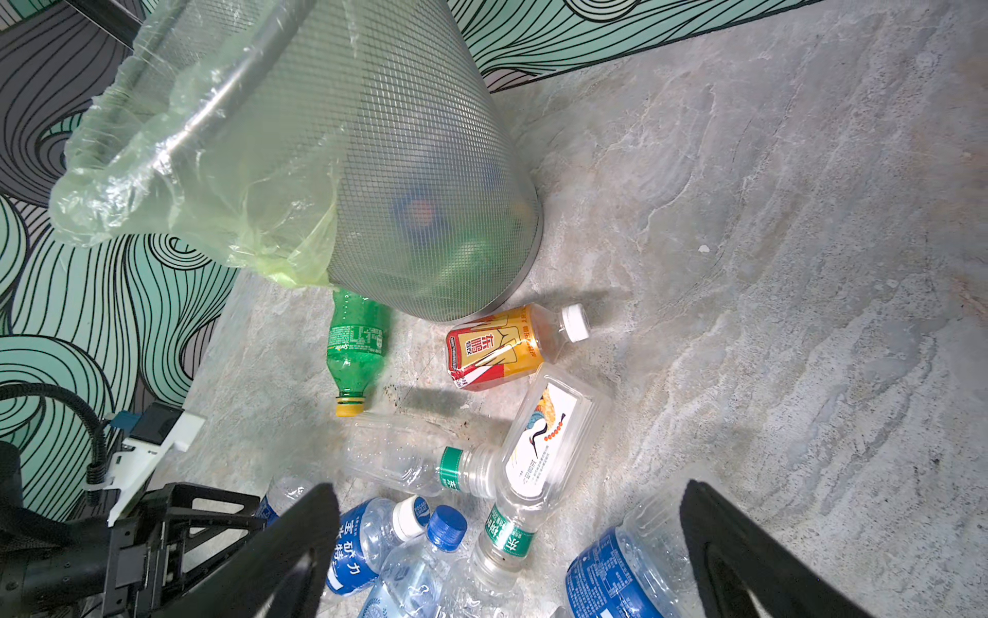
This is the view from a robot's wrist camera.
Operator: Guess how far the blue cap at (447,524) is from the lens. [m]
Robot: 0.292 metres
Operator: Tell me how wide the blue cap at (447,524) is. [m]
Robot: 0.031 metres
